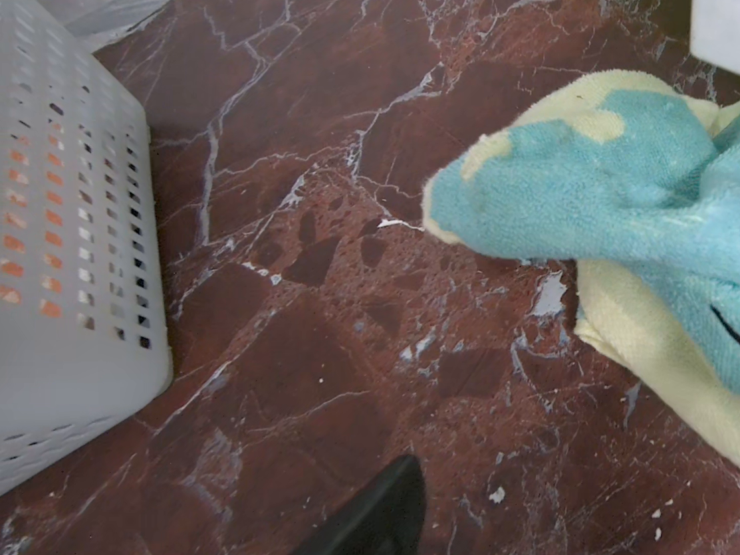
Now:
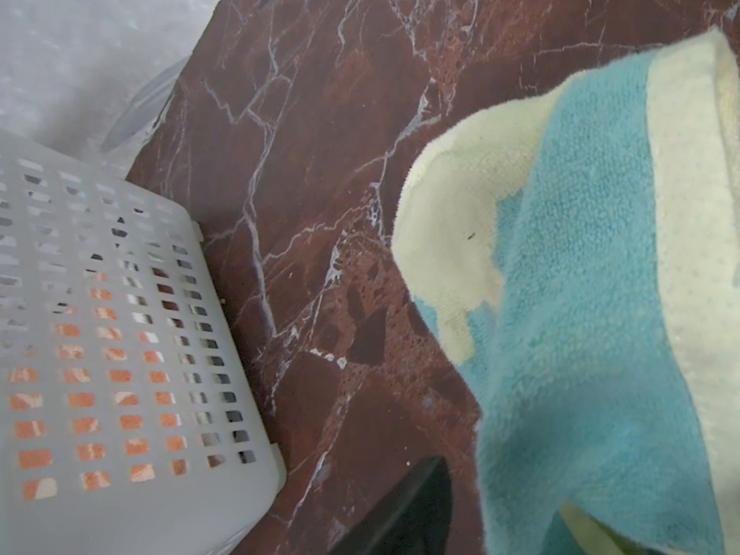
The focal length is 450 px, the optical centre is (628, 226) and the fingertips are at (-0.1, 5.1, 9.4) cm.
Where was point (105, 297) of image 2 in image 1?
[52, 143]
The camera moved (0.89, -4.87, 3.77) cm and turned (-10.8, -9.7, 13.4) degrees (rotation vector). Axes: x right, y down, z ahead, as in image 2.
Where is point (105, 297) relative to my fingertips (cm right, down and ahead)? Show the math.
In image 1: (52, 143)
Lens distortion: small, but non-square pixels can throw off triangulation
Estimated depth: about 20.2 cm
Right of the camera: about -23.6 cm
Down from the camera: about 3.0 cm
Offset = (right, down, depth) - fingertips = (-23.6, 3.0, 20.2) - (-0.1, 5.1, 9.4) = (-23.5, -2.1, 10.8) cm
If I closed now, would that point be between the fingertips? no
